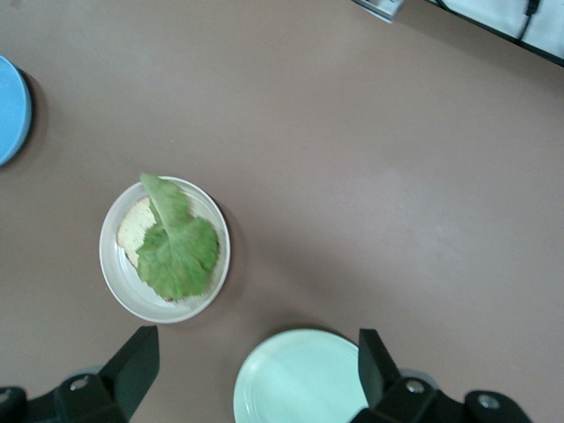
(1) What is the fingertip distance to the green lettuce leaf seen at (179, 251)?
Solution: 31.1 cm.
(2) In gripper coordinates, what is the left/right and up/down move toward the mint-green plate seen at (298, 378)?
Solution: Right 3.1 cm and down 18.2 cm.
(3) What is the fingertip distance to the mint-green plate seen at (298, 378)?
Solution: 31.1 cm.
